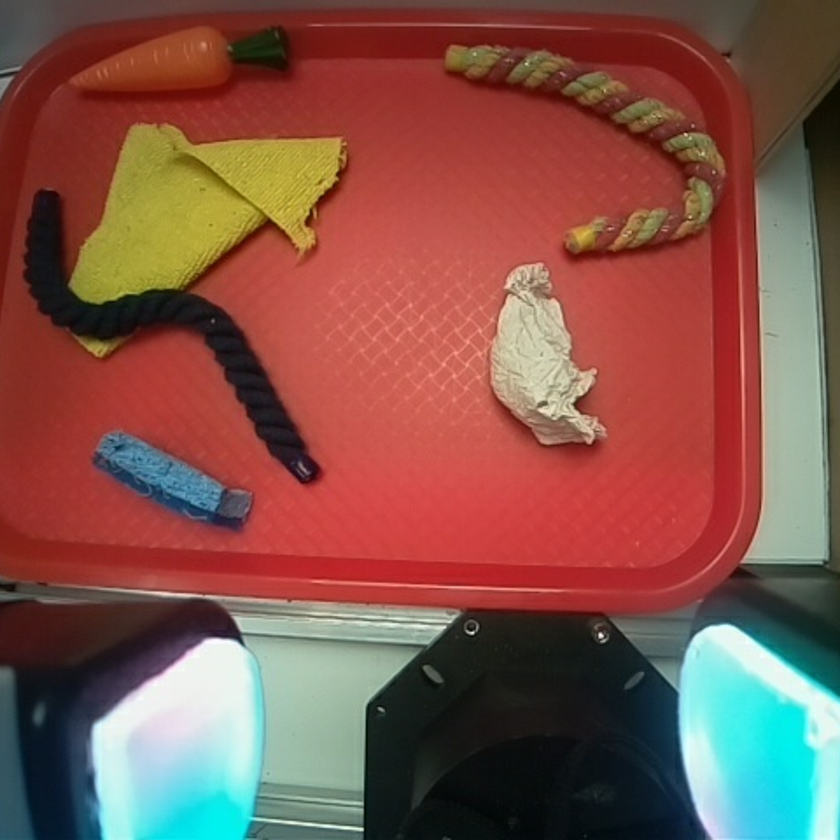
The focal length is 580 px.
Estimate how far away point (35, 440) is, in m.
0.285
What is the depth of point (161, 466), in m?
0.256
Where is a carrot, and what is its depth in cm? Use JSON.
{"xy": [167, 58], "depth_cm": 28.4}
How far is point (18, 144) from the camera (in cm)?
29.5
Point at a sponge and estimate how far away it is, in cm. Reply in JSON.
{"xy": [170, 478], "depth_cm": 25.6}
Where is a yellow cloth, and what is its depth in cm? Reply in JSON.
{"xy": [184, 210], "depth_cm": 28.3}
